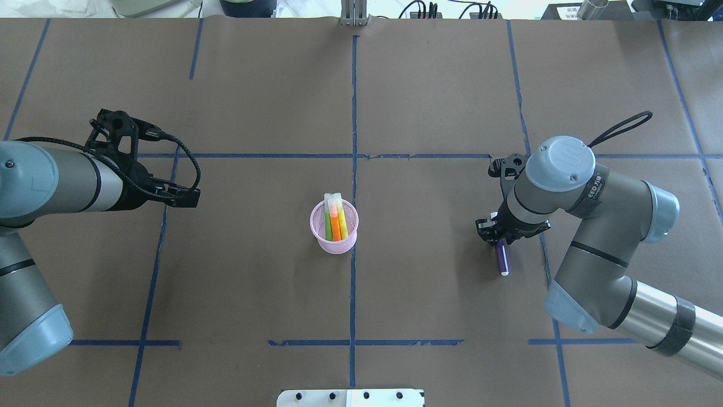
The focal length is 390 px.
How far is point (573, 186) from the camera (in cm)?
52.1
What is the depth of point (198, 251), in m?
0.820
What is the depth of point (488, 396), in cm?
72.9
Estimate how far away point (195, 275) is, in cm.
79.6
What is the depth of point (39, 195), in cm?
40.2
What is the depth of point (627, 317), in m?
0.508
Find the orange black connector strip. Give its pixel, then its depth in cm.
(425, 14), 112.2 cm
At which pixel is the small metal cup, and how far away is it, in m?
(589, 9), 1.074 m
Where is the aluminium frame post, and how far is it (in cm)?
(352, 12), 99.4 cm
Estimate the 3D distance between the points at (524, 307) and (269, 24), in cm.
91.1
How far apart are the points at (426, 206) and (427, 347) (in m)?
0.287
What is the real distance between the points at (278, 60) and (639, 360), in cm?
101.4
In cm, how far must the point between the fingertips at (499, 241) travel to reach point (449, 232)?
10.2
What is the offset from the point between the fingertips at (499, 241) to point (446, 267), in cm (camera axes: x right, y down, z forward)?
-11.3, 5.1, -1.4
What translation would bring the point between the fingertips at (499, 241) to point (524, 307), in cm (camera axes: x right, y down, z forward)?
3.8, 12.7, -3.7
